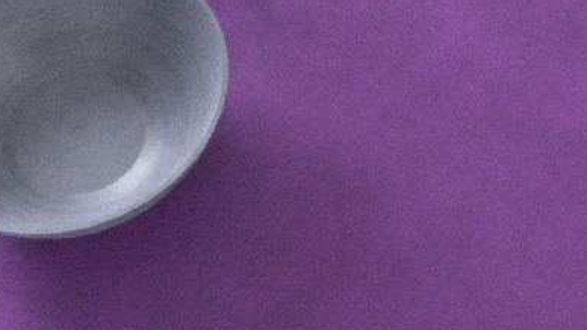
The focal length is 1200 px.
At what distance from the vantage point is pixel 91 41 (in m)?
0.713

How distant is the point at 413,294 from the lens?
637 millimetres

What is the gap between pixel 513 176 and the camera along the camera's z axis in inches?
26.34

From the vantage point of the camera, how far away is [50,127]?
0.696m

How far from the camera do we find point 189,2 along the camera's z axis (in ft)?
2.200

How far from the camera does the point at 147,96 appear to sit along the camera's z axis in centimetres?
70.1
